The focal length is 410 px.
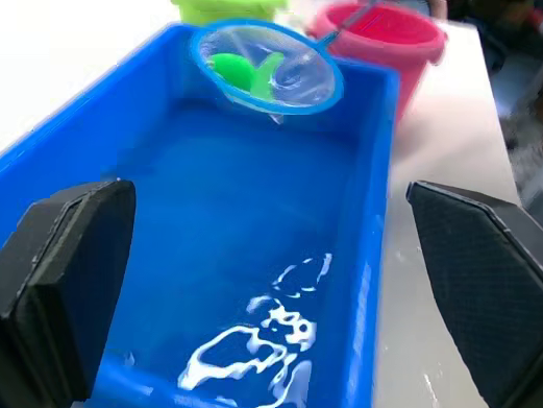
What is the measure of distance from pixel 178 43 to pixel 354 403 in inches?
11.12

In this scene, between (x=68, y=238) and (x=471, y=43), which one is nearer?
(x=68, y=238)

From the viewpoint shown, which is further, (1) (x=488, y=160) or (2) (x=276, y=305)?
(1) (x=488, y=160)

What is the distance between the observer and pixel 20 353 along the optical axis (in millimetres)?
54

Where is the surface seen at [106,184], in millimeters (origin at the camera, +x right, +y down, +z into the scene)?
(-33, -4, 81)

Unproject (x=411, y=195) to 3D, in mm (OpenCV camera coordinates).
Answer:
(34, -2, 102)

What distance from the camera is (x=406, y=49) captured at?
31.2 centimetres

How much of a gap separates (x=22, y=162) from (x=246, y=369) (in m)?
0.152

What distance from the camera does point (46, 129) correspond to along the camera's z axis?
0.704ft

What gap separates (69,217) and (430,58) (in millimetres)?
329

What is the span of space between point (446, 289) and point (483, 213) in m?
0.019

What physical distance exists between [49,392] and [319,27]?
1.030 feet

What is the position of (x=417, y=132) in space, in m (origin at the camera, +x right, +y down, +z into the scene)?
(0.143, -0.071, 0.414)

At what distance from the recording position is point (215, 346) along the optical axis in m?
0.199

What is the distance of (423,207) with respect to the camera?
0.096 m

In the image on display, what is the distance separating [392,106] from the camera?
260 mm

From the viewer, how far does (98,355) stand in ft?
0.230

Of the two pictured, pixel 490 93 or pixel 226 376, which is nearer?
pixel 226 376

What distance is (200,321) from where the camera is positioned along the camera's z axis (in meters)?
0.209

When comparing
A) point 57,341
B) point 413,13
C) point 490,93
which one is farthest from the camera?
point 490,93

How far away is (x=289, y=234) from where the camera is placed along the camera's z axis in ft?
0.842

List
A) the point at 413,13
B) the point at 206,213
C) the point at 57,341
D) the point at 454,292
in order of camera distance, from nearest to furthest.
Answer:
the point at 57,341 < the point at 454,292 < the point at 206,213 < the point at 413,13

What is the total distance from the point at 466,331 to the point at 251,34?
8.59 inches
